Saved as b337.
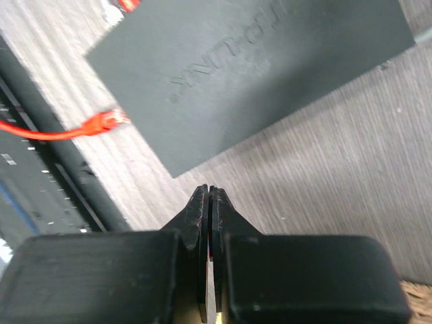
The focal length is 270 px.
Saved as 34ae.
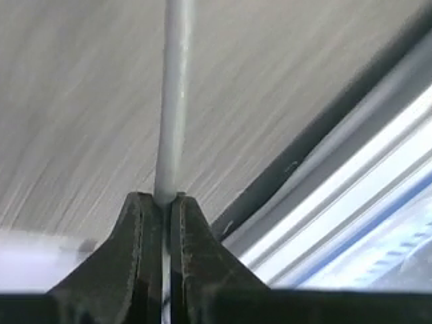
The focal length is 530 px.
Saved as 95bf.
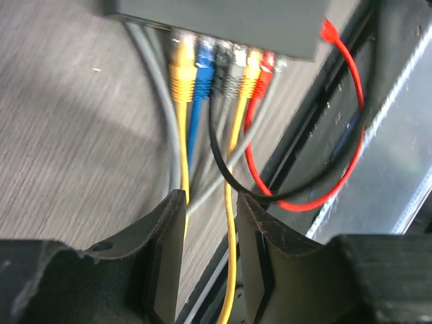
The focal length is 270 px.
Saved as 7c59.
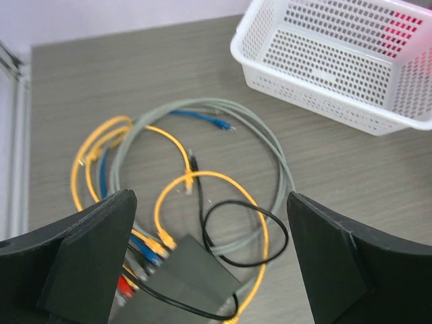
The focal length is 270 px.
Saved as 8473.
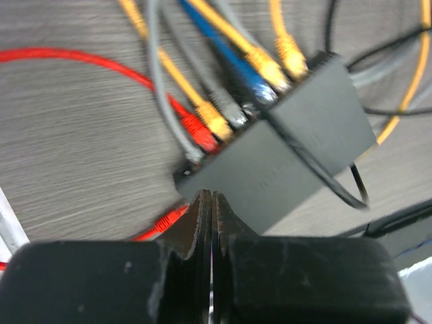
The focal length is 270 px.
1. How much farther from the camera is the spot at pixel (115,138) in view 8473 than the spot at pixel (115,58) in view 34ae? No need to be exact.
3 cm
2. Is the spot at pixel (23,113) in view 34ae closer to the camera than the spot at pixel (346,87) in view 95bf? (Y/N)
Y
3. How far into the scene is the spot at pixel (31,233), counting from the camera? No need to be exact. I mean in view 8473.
roughly 20 cm
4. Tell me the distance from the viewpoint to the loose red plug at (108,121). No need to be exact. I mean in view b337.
roughly 20 cm
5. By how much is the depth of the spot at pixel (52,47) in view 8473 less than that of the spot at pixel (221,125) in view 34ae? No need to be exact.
5 cm
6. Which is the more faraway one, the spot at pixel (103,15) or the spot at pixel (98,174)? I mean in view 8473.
the spot at pixel (98,174)
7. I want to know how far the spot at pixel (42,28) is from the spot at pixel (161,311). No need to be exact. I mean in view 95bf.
roughly 14 cm
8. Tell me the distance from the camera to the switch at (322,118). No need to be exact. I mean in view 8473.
roughly 21 cm
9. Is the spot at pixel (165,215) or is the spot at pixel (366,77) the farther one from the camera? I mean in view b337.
the spot at pixel (165,215)
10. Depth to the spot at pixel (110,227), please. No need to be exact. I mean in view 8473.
roughly 23 cm
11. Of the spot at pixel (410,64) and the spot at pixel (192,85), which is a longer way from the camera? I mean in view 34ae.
the spot at pixel (410,64)
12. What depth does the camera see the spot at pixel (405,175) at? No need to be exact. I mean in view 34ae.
roughly 28 cm
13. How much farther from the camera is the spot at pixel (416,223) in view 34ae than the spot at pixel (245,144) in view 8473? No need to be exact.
13 cm
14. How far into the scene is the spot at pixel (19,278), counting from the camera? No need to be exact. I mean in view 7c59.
roughly 6 cm
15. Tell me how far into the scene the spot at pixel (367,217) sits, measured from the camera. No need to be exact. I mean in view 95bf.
roughly 48 cm
